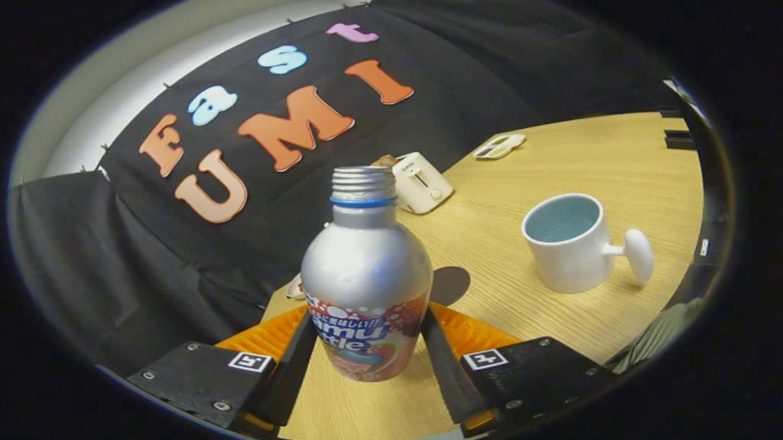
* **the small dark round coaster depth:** 0.30 m
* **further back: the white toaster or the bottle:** the white toaster
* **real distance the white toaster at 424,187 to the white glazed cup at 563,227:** 0.37 m
